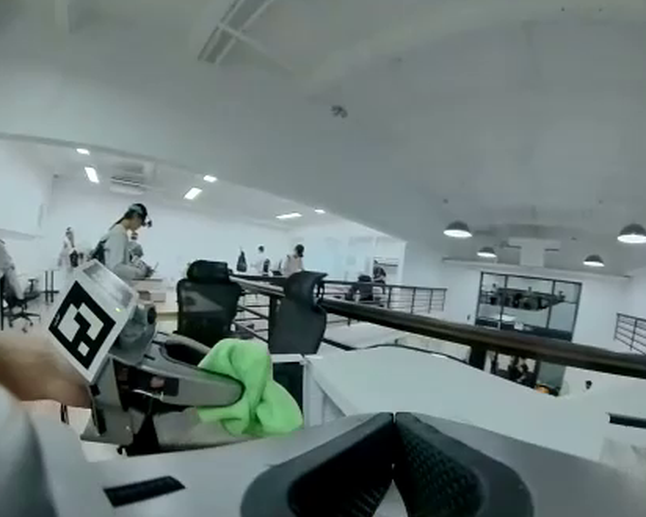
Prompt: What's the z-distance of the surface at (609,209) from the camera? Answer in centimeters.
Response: about 255.5 cm

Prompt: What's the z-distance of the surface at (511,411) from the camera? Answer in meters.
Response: about 0.199 m

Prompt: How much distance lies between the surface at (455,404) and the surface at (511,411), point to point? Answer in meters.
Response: about 0.080 m

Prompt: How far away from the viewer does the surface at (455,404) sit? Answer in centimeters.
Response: about 23.4 cm

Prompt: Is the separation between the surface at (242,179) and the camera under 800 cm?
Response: yes

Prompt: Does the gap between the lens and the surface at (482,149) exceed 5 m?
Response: no

